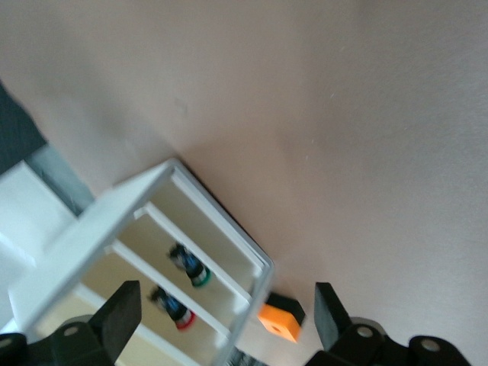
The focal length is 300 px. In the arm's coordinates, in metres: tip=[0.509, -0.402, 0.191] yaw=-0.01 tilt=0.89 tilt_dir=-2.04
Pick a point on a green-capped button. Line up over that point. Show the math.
Green-capped button: at (191, 268)
Where the gripper would land: (334, 110)
Gap right in the image ≈ -0.144 m
Gap up in the image ≈ -0.281 m
Image right, in the arm's axes = (cos(yaw), sin(yaw)) = (cos(-0.01), sin(-0.01)) = (1.000, -0.010)
Image up, in the arm's axes = (-sin(yaw), cos(yaw)) = (0.010, 1.000)
Move = gap right × image right + gap up × image up = -0.144 × (1.000, -0.010) + (-0.281) × (0.010, 1.000) = (-0.147, -0.280) m
Target = tip + move = (0.509, -0.402) + (-0.147, -0.280) = (0.362, -0.682) m
Distance to move = √((-0.147)² + (-0.280)²) = 0.316 m
Already lined up (within 0.02 m)? 0.316 ≥ 0.02, so no
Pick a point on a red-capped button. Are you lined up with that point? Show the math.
Red-capped button: at (174, 306)
Where the gripper would land: (334, 110)
Gap right in the image ≈ -0.137 m
Gap up in the image ≈ -0.297 m
Image right, in the arm's axes = (cos(yaw), sin(yaw)) = (cos(-0.01), sin(-0.01)) = (1.000, -0.010)
Image up, in the arm's axes = (-sin(yaw), cos(yaw)) = (0.010, 1.000)
Move = gap right × image right + gap up × image up = -0.137 × (1.000, -0.010) + (-0.297) × (0.010, 1.000) = (-0.140, -0.296) m
Target = tip + move = (0.509, -0.402) + (-0.140, -0.296) = (0.369, -0.698) m
Distance to move = √((-0.140)² + (-0.296)²) = 0.327 m
Lined up (within 0.02 m)? 0.327 ≥ 0.02, so no
